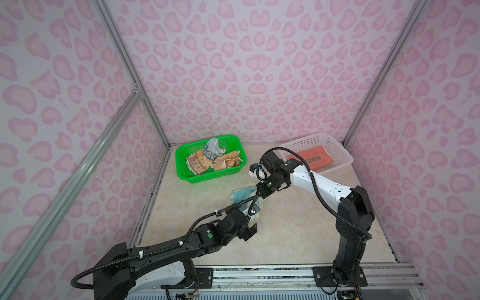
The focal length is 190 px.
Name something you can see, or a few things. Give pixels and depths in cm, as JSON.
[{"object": "aluminium diagonal frame bar", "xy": [134, 101], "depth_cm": 87.2}]
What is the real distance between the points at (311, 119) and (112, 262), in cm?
110.0
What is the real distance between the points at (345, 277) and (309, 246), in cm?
19.2
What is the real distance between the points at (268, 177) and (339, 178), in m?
0.533
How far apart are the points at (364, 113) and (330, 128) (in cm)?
19.7
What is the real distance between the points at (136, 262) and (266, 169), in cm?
47.5
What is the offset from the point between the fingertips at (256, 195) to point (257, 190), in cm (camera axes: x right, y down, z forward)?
0.1, -4.1, -10.3
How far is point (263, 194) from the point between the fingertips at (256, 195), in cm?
12.0
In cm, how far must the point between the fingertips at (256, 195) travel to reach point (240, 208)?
14.0
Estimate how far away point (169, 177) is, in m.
1.076
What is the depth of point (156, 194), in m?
1.022
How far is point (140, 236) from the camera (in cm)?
88.4
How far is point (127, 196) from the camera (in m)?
0.890
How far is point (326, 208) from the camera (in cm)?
47.2
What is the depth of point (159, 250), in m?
0.466
